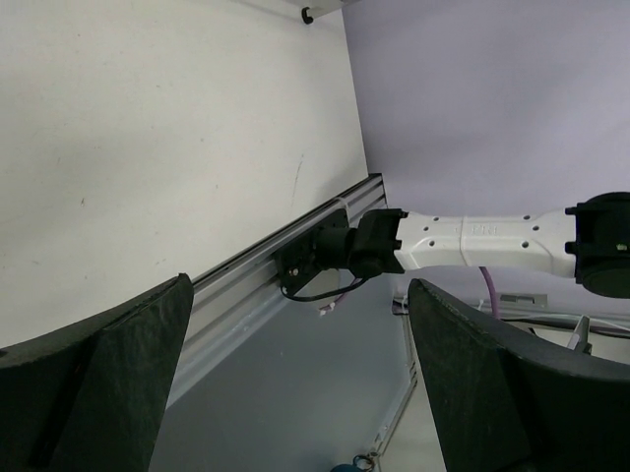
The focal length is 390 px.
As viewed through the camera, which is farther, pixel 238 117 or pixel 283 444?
pixel 283 444

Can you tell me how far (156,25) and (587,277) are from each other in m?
0.492

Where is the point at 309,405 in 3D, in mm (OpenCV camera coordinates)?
(-6, 256, 589)

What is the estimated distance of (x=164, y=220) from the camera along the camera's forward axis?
381 mm

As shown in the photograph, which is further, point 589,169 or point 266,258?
point 589,169

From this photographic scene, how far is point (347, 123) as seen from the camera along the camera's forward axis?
0.701 m

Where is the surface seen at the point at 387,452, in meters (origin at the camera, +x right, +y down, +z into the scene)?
(0.167, 0.484, 0.862)

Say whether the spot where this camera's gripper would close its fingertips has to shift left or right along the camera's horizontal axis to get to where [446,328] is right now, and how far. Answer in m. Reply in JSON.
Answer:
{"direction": "right", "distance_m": 0.043}

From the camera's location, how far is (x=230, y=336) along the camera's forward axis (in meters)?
0.453

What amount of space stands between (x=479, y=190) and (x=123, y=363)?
736 mm

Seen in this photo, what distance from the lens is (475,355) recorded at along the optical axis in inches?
3.44

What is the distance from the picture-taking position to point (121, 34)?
342 mm

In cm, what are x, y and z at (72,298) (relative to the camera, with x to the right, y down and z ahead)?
(-19.5, 4.8, 30.9)

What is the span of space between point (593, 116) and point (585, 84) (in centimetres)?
5.2

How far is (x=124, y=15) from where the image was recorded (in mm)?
345

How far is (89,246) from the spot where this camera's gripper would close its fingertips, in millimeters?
249

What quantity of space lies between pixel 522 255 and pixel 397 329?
51.8 centimetres

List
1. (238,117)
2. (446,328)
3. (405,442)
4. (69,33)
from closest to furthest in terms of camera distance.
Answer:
(446,328)
(69,33)
(238,117)
(405,442)

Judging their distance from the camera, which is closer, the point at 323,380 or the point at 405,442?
the point at 323,380

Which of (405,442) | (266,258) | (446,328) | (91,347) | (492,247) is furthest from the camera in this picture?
(405,442)

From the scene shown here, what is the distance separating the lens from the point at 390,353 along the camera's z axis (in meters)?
0.861

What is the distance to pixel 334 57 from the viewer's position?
0.660m

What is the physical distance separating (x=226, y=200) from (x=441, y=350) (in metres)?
0.376

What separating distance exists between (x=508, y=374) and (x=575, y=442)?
0.053 ft

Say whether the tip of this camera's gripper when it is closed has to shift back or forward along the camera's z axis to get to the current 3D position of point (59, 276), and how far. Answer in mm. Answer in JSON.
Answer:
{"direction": "forward", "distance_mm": 152}

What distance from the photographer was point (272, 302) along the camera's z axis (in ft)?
1.689

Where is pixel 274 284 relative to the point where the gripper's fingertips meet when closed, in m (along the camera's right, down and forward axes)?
(-0.047, 0.045, 0.372)
